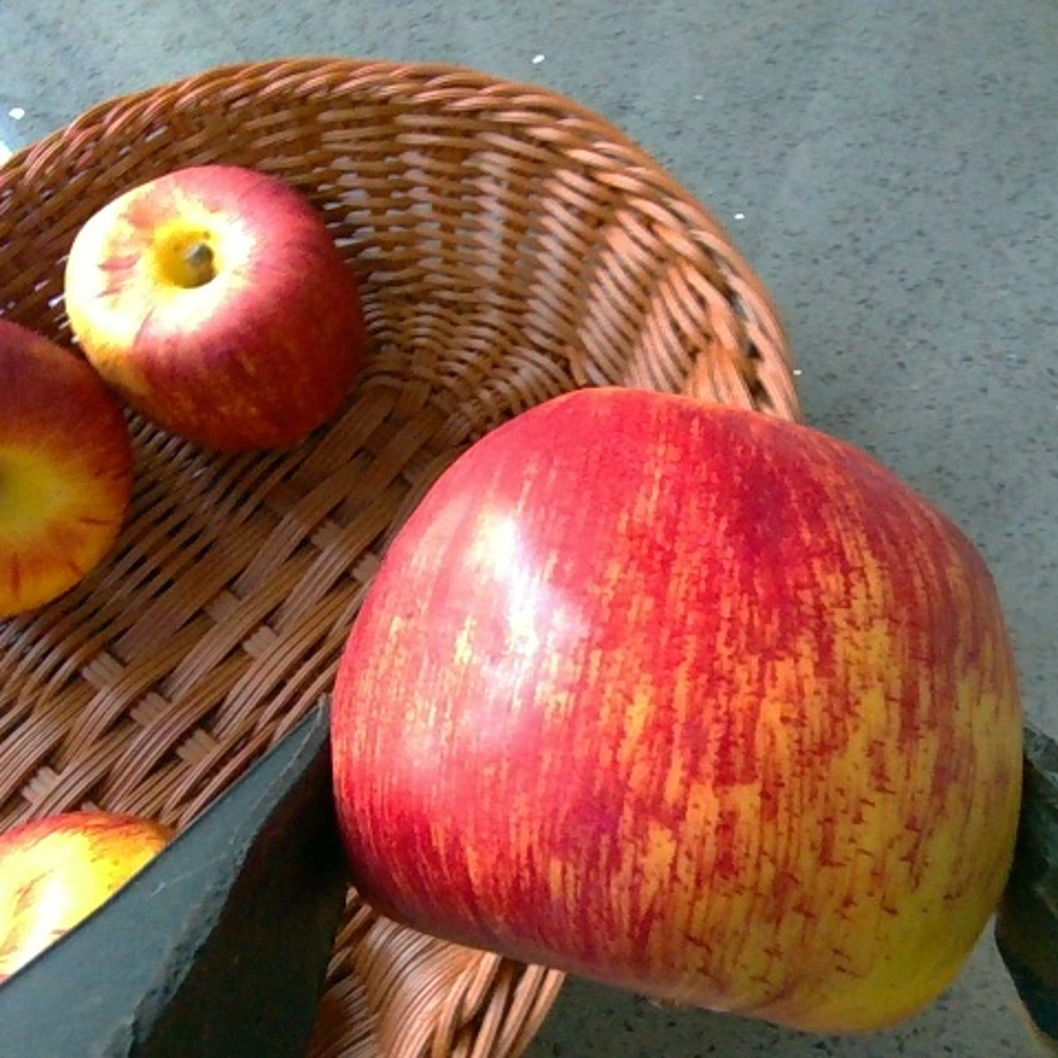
[request] What's the camera's distance to the basket @ (530, 201)? Use a full sentence.
[reply] The distance between the camera and the basket @ (530, 201) comes out to 25.0 cm.
[request] Let's figure out how wide the apple @ (671, 706) is. Use a full sentence.
[reply] The apple @ (671, 706) is roughly 6.2 cm across.
